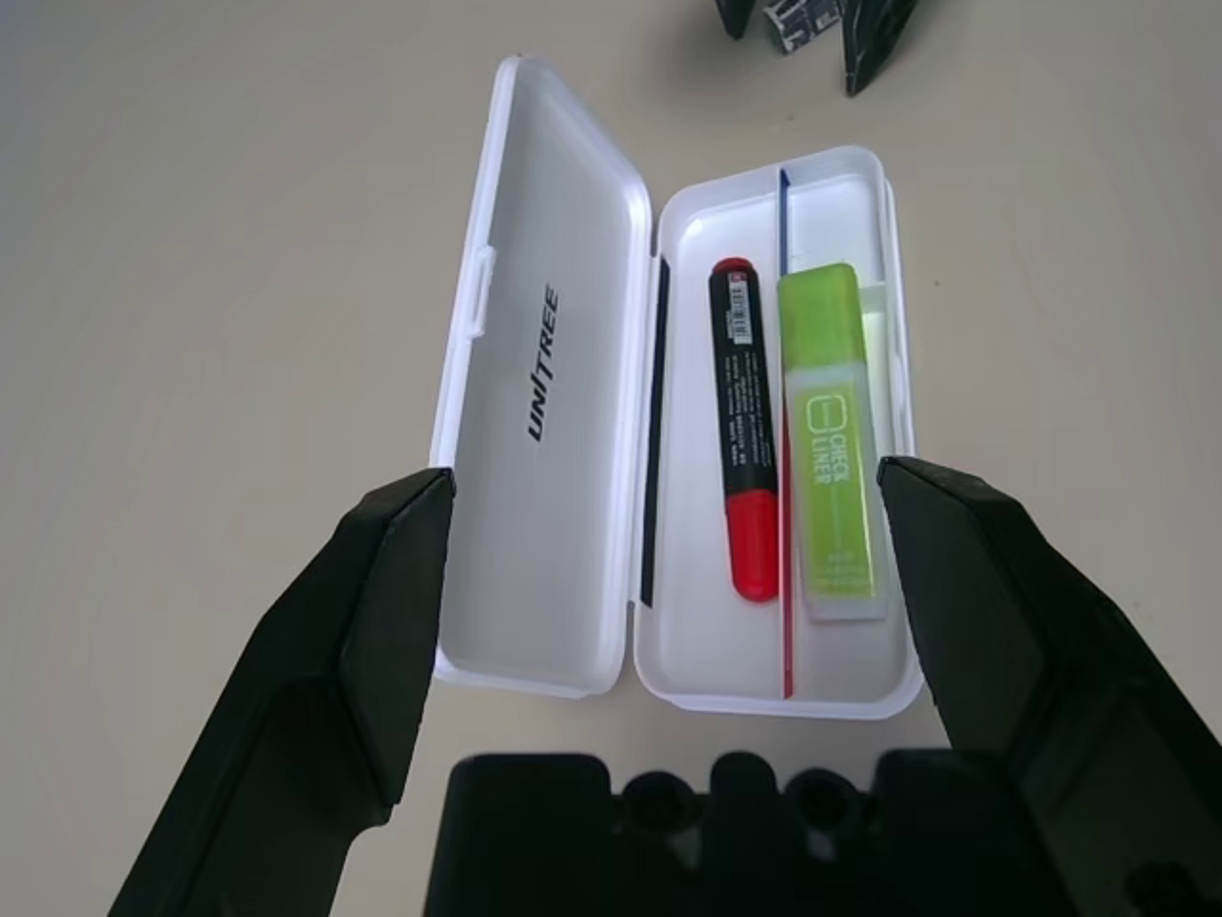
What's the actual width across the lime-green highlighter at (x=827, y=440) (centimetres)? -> ~2.4 cm
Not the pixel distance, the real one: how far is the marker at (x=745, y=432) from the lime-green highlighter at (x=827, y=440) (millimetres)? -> ~28 mm
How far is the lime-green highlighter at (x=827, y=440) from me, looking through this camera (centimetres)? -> ~23.1 cm
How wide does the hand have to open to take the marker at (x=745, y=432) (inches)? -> ~0.7 in
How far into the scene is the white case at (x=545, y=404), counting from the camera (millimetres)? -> ~236 mm
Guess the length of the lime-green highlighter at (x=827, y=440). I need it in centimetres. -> ~11.1 cm
